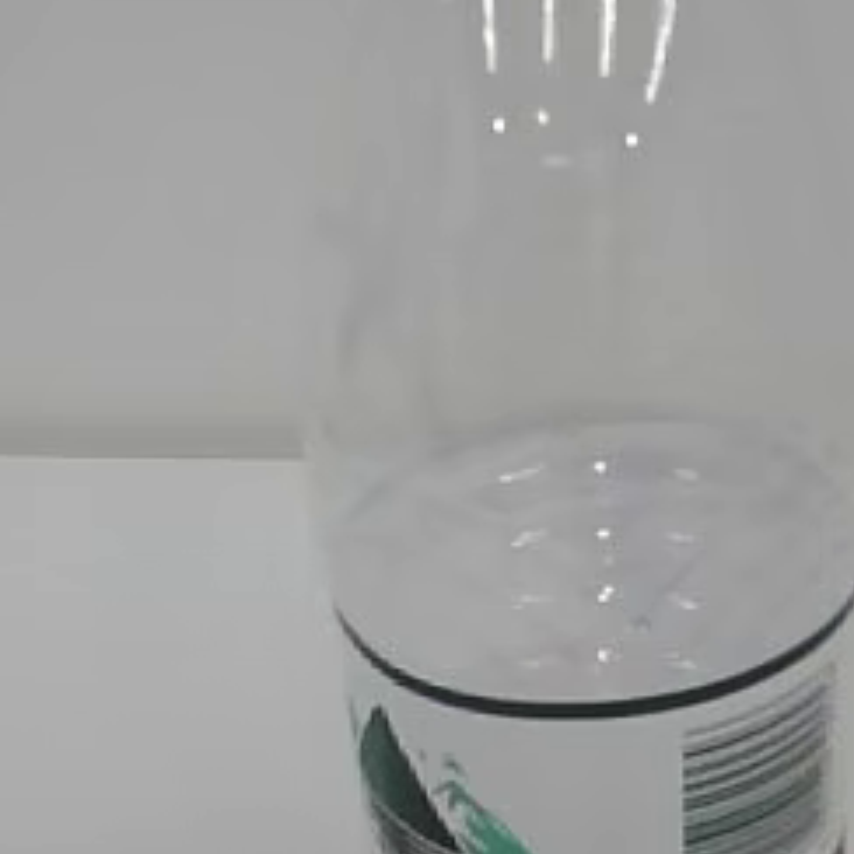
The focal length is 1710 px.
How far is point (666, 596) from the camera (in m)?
0.178
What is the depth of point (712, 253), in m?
0.451
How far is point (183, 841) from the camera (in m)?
0.363
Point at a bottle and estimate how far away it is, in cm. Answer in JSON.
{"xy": [589, 456], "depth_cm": 17.5}
